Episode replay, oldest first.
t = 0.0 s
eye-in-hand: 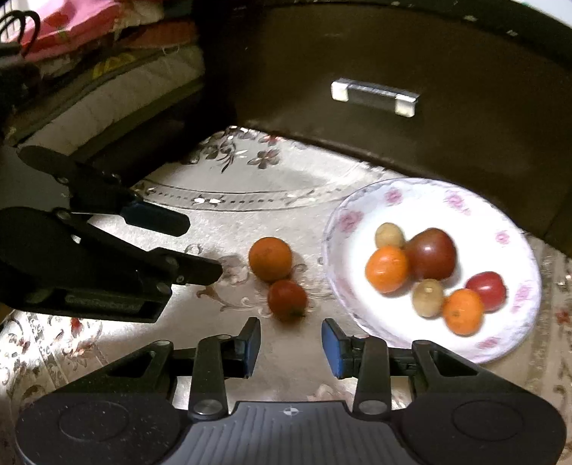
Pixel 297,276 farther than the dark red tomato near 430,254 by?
5.1 centimeters
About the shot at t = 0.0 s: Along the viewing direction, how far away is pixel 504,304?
16.4 centimeters
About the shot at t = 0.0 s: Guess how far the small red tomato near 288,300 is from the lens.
18.9 centimeters
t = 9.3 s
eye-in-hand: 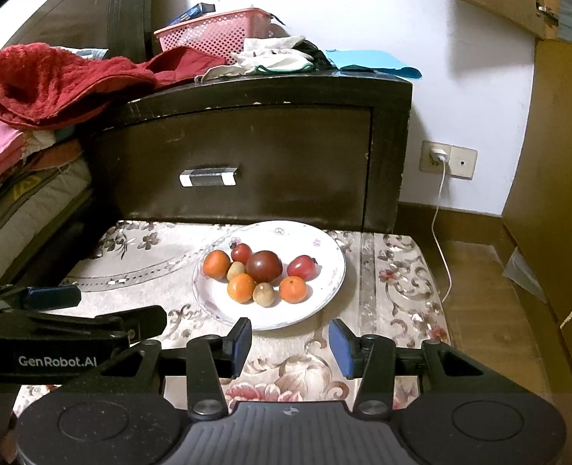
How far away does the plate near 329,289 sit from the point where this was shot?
30.1 centimeters
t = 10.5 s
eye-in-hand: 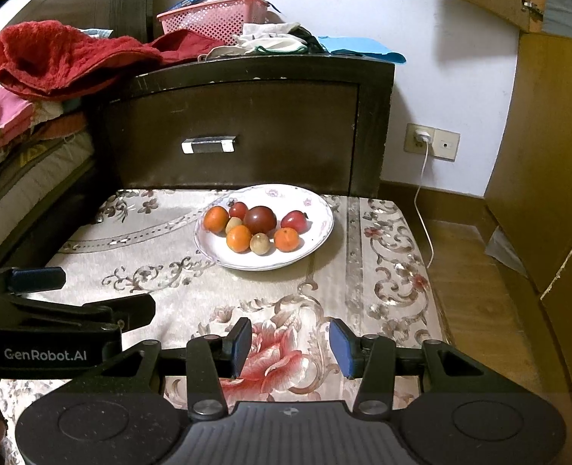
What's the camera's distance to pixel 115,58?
32.9 centimeters
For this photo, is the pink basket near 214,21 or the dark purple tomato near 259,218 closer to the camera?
the dark purple tomato
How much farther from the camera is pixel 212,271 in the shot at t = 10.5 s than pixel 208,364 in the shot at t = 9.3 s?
27.0 centimeters
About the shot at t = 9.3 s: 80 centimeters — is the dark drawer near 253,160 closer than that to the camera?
yes
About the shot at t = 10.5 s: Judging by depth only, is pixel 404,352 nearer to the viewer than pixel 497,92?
yes
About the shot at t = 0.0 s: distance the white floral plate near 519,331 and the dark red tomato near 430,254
8.6 centimeters
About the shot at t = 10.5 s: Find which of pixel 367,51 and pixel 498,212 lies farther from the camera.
pixel 498,212
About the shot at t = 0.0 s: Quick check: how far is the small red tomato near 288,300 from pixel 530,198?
26.1 centimeters
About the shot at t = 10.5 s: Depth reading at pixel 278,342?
25.7 centimeters
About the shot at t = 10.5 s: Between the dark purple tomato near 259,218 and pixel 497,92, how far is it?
80.0 centimeters
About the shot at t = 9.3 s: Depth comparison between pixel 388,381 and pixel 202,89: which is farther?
pixel 202,89
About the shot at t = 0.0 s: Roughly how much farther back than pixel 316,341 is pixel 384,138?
10.5 centimeters
